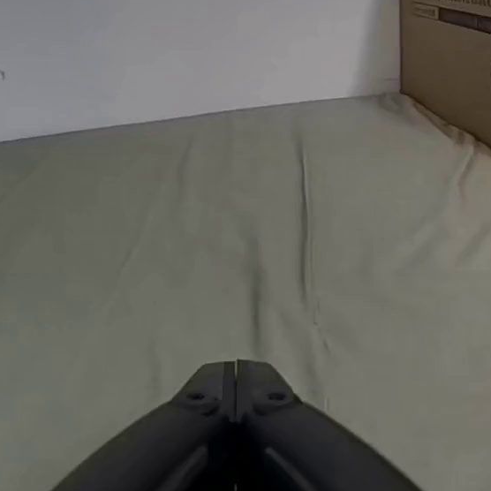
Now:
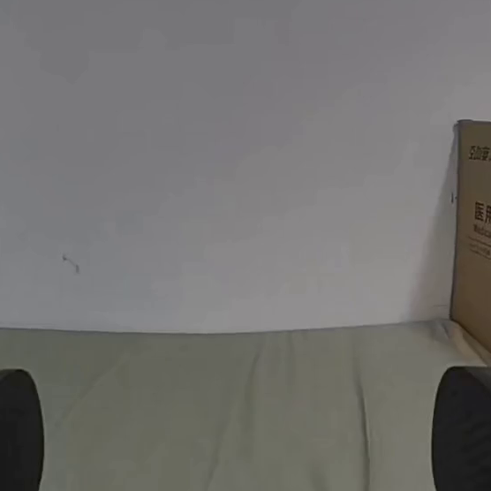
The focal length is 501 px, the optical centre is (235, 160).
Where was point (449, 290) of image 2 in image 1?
[397, 60]
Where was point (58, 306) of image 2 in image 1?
out of view
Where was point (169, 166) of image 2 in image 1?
out of view
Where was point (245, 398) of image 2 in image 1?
[178, 171]
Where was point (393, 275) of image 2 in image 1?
[335, 46]
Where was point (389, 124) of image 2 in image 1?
out of view
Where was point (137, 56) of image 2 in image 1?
out of view
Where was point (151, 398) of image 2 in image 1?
[79, 183]
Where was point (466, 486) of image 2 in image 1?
on the gripper
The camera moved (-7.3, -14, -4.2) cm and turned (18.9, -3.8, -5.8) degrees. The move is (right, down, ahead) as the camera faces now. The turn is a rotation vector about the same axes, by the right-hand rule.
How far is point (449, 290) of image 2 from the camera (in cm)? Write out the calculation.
In image 1: (397, 60)
Lens distortion: too large to triangulate
Depth ≈ 117.3 cm
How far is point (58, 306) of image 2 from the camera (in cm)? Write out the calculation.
In image 1: out of view, so can't triangulate
Depth ≈ 110.9 cm
